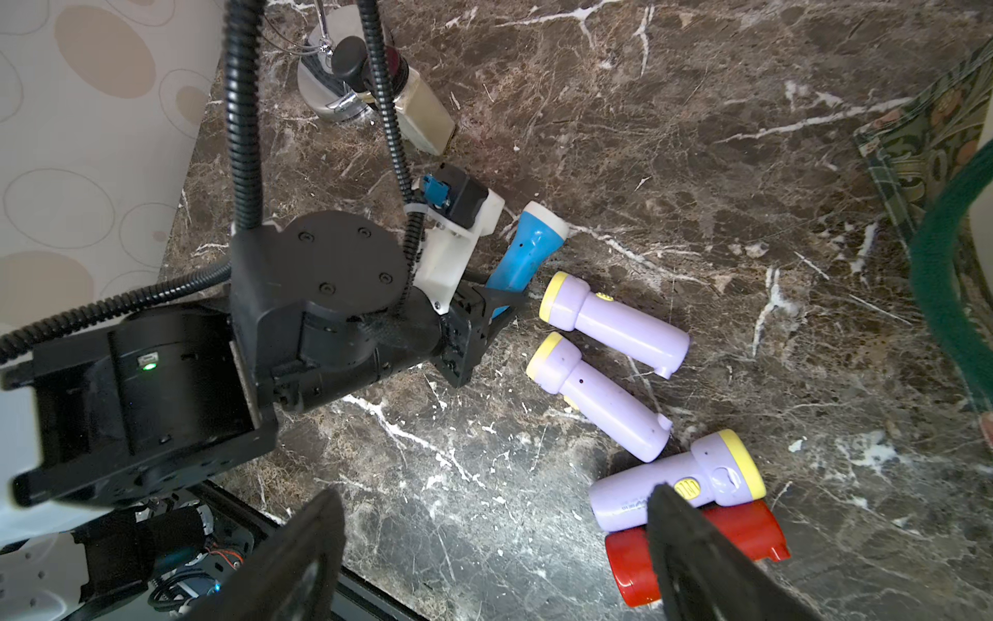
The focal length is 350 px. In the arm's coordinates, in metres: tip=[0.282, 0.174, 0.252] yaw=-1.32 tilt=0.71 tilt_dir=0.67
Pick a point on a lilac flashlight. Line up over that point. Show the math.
Lilac flashlight: at (560, 371)
Going straight down, the gripper lands at: (581, 417)
Gap right in the picture ≈ -0.015 m
Gap up in the picture ≈ 0.036 m
Picture right, in the arm's axes = (cos(yaw), sin(yaw)) = (cos(-1.32), sin(-1.32)) = (0.248, -0.969)
Picture up, in the arm's axes = (-sin(yaw), cos(yaw)) = (0.969, 0.248)
Move = gap right · picture right + gap up · picture up = -0.015 · (0.248, -0.969) + 0.036 · (0.969, 0.248) = (0.031, 0.023) m
Goal = tip + move = (0.282, 0.174) + (0.031, 0.023) = (0.313, 0.197) m
Length of the move = √(0.031² + 0.023²) = 0.039 m
Lined up before the move (within 0.02 m)? 0.039 ≥ 0.02, so no
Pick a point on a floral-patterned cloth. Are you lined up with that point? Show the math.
Floral-patterned cloth: at (905, 160)
Going straight down, the gripper lands at: (581, 417)
Gap right in the picture ≈ 0.244 m
Gap up in the picture ≈ 0.183 m
Picture right, in the arm's axes = (cos(yaw), sin(yaw)) = (cos(-1.32), sin(-1.32)) = (0.248, -0.969)
Picture up, in the arm's axes = (-sin(yaw), cos(yaw)) = (0.969, 0.248)
Move = gap right · picture right + gap up · picture up = 0.244 · (0.248, -0.969) + 0.183 · (0.969, 0.248) = (0.238, -0.191) m
Goal = tip + move = (0.282, 0.174) + (0.238, -0.191) = (0.520, -0.017) m
Length of the move = √(0.238² + (-0.191)²) = 0.305 m
Lined up (within 0.02 m)? 0.305 ≥ 0.02, so no
